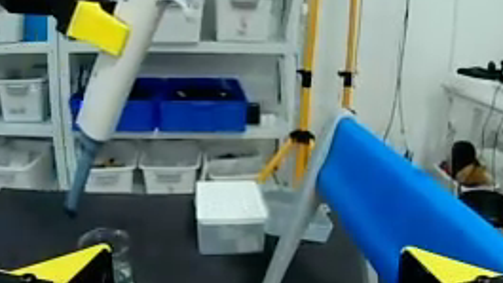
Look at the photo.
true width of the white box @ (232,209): 100 millimeters
